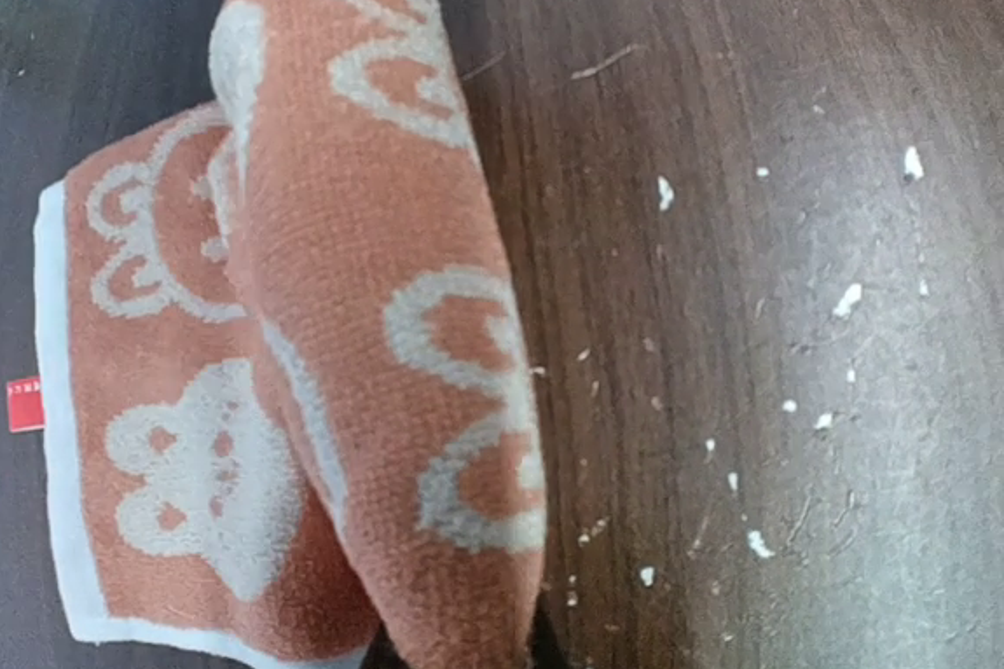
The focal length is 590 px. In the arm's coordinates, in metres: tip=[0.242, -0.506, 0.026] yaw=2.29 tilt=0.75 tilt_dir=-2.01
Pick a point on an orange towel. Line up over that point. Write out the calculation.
Orange towel: at (219, 456)
Spot straight below the gripper: (491, 580)
Gap right in the image ≈ -0.052 m
Gap up in the image ≈ 0.022 m
Image right, in the arm's axes = (cos(yaw), sin(yaw)) = (cos(2.29), sin(2.29)) = (-0.659, 0.752)
Image up, in the arm's axes = (-sin(yaw), cos(yaw)) = (-0.752, -0.659)
Move = gap right × image right + gap up × image up = -0.052 × (-0.659, 0.752) + 0.022 × (-0.752, -0.659) = (0.018, -0.054) m
New position = tip + move = (0.242, -0.506) + (0.018, -0.054) = (0.260, -0.560) m
Distance to move = √(0.018² + (-0.054)²) = 0.057 m
Lined up before the move (within 0.02 m)? 0.057 ≥ 0.02, so no
